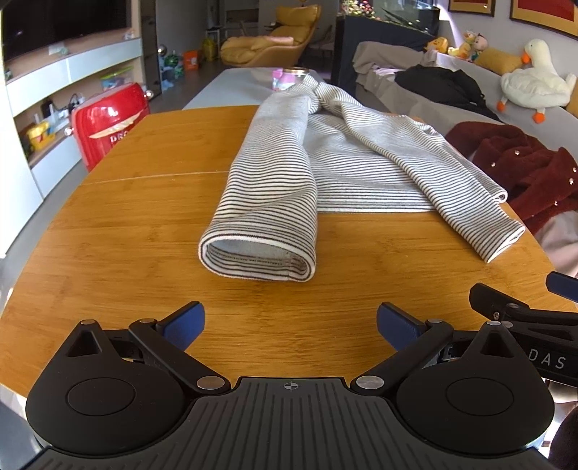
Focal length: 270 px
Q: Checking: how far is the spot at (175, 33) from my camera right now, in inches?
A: 110 inches or so.
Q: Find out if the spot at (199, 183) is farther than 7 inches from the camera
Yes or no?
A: Yes.
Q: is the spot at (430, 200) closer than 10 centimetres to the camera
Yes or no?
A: No.
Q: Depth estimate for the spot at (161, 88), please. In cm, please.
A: Around 250 centimetres.
